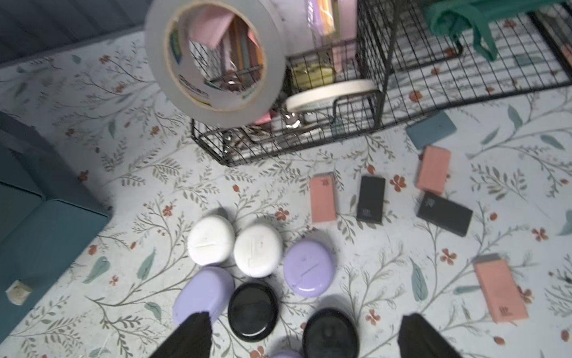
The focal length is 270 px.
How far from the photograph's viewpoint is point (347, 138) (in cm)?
30.3

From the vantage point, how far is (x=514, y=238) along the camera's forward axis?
0.229 m

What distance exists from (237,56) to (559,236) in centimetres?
38.1

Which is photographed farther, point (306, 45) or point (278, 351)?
point (306, 45)

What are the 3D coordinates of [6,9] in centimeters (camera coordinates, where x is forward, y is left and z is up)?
(45.9, 44.3, 25.2)

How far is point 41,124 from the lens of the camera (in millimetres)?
430

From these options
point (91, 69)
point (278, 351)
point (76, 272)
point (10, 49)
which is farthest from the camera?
point (10, 49)

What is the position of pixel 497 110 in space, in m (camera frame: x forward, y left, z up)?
(0.272, -0.231, 0.070)

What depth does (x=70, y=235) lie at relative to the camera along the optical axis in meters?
0.310

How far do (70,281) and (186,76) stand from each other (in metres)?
0.260

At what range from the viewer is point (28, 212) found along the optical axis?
266 millimetres

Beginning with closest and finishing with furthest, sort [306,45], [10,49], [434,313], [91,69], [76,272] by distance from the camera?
[434,313] → [306,45] → [76,272] → [91,69] → [10,49]

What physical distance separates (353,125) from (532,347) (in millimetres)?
245

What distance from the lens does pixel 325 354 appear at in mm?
222

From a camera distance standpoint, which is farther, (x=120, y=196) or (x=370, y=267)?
(x=120, y=196)

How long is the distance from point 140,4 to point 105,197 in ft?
1.021

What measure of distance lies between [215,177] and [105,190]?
14.9 cm

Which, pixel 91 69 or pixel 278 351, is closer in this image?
pixel 278 351

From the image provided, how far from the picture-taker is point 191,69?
255 mm

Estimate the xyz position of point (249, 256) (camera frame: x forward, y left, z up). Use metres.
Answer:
(0.265, 0.035, -0.070)

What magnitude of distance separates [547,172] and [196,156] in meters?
0.382

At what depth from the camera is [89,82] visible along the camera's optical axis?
0.441m

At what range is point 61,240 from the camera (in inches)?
11.98
